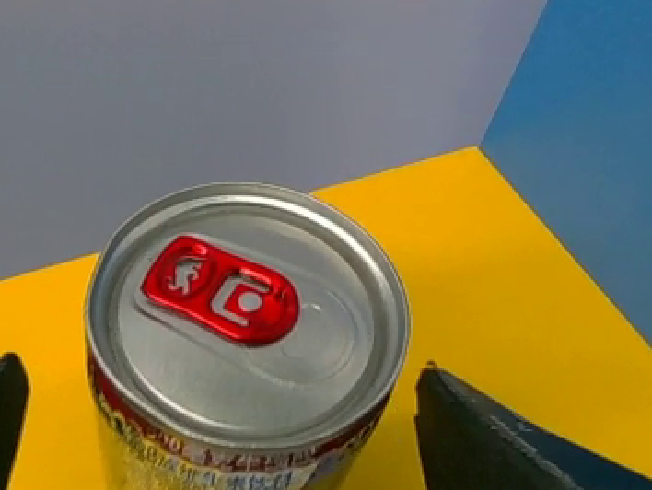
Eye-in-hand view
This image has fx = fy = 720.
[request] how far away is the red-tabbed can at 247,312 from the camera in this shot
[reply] The depth is 11.2 centimetres.
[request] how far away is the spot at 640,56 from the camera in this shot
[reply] The depth is 27.6 centimetres.
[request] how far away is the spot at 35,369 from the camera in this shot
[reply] The depth is 24.0 centimetres.
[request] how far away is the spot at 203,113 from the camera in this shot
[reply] The depth is 40.2 centimetres.
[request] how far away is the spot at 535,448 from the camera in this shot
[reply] The depth is 10.1 centimetres.
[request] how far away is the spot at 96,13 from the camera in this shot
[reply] The depth is 33.2 centimetres.
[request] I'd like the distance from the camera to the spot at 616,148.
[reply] 29.4 centimetres from the camera.
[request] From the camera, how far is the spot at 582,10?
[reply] The camera is 29.4 centimetres from the spot at 582,10.
